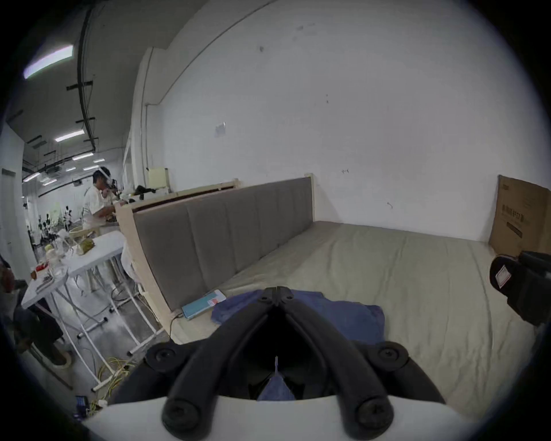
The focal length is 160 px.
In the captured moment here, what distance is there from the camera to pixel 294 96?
1080mm

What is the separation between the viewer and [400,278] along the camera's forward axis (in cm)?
49.4

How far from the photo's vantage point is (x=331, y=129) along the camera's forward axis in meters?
1.022

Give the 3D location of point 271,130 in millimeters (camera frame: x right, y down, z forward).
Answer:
(-39, -808, 1307)

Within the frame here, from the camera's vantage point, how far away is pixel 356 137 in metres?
0.942

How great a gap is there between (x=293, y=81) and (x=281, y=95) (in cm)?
16.7

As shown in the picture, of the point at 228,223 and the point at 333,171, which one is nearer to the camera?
the point at 228,223

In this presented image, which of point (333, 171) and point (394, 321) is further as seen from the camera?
point (333, 171)

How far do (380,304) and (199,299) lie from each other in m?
0.619

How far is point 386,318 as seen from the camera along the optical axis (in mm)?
348

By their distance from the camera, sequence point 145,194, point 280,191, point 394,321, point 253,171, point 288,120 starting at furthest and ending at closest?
point 145,194 > point 253,171 > point 288,120 > point 280,191 > point 394,321

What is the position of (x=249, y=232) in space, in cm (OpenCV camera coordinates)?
(-11.5, 5.2, 71.6)

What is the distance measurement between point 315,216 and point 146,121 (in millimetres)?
4304

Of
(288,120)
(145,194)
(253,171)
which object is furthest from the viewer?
(145,194)

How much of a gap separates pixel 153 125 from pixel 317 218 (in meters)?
4.227

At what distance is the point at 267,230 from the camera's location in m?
0.809

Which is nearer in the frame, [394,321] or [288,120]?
[394,321]

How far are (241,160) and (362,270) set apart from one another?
1499mm

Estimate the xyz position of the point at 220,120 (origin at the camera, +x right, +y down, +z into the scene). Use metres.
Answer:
(-0.650, -1.196, 1.631)

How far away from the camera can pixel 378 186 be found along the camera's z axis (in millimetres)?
957

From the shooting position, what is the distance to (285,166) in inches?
52.91

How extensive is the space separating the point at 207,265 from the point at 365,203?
41.72 inches

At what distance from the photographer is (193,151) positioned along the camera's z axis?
2.136m
